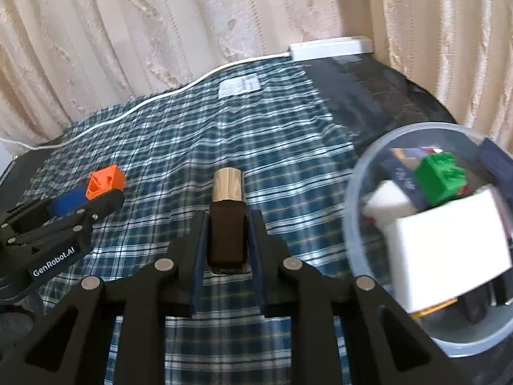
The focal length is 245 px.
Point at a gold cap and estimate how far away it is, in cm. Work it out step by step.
Location: (227, 185)
Edge pixels: (214, 184), (243, 184)
Size in pixels = 243 − 214 = 29 px
True size ≈ 1.6 cm
Distance from the camera = focal length × true size / size in pixels = 245 × 1.6 / 29 = 13.5 cm
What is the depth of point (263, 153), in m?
0.289
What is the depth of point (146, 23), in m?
0.439
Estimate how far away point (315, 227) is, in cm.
19.5
